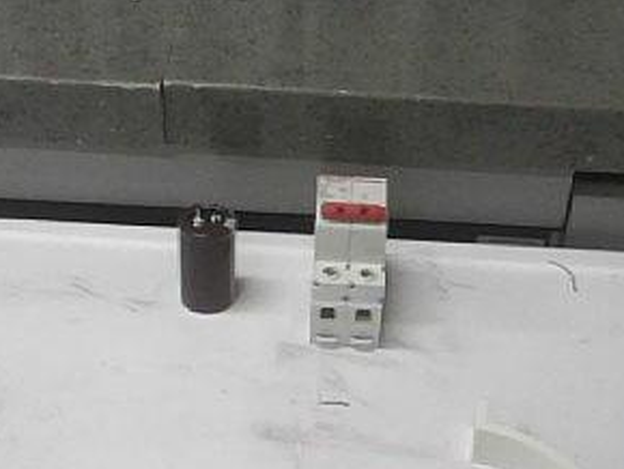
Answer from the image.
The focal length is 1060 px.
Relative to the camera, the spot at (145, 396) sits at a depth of 506 millimetres.
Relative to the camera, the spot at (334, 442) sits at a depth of 488 millimetres.
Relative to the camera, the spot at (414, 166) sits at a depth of 585 millimetres.
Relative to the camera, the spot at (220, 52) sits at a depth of 592 millimetres.
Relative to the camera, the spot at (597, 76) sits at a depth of 583 millimetres.
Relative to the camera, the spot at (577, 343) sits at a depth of 548 millimetres.
